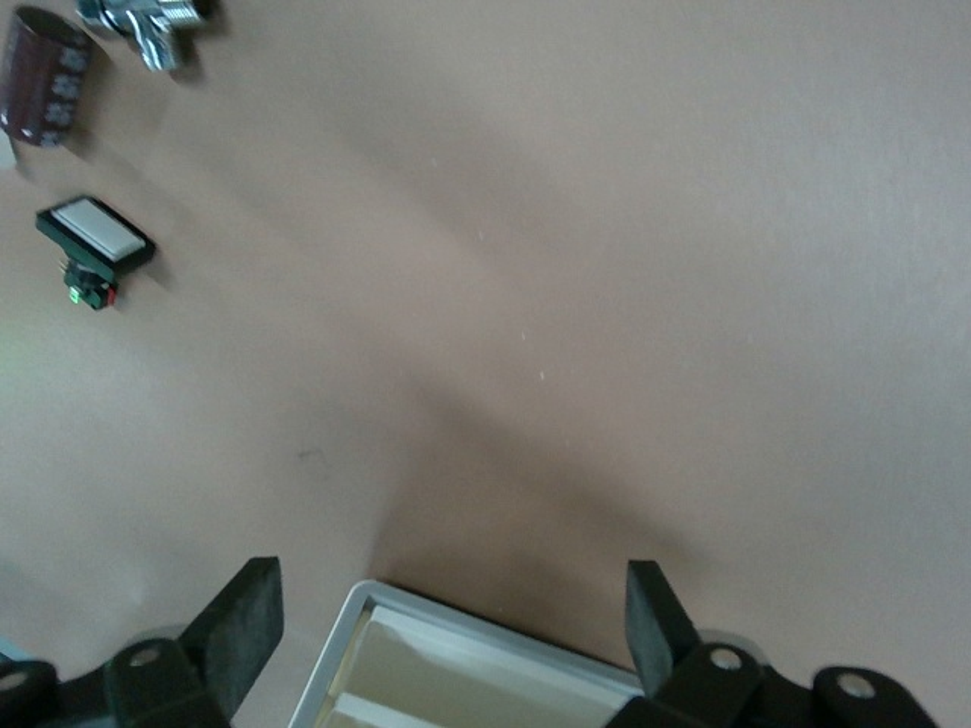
How far away from the fingertips is the silver fitting? In inches, please. 11.4 inches.
